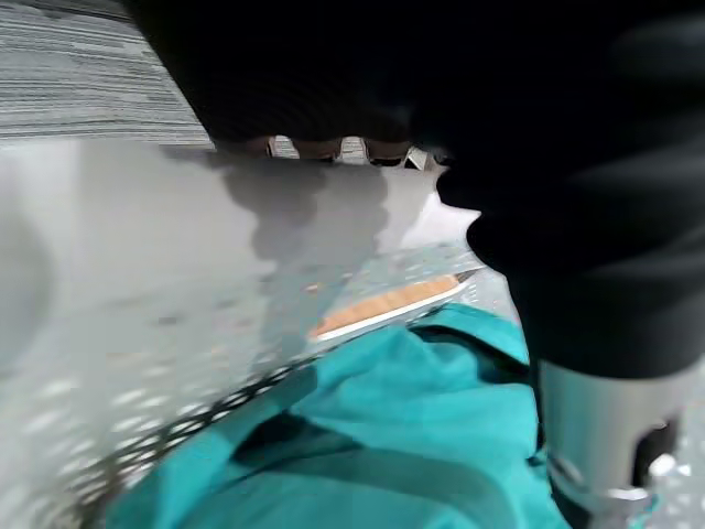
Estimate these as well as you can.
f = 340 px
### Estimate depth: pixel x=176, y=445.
roughly 132 mm

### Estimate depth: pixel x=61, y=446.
roughly 79 mm

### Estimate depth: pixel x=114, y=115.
roughly 636 mm

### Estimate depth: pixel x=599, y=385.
roughly 61 mm

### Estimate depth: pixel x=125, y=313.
roughly 73 mm

